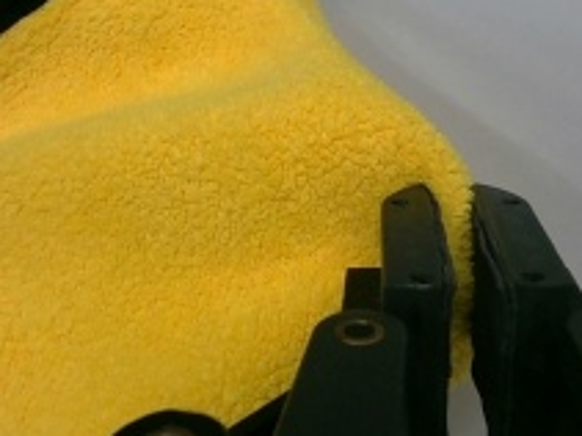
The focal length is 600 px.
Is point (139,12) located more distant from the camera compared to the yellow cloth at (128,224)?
Yes.

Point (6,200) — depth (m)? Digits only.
0.127

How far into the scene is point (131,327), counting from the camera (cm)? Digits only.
11.5

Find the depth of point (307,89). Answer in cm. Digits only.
11.4

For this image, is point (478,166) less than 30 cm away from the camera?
Yes.

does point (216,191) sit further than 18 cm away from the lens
No.

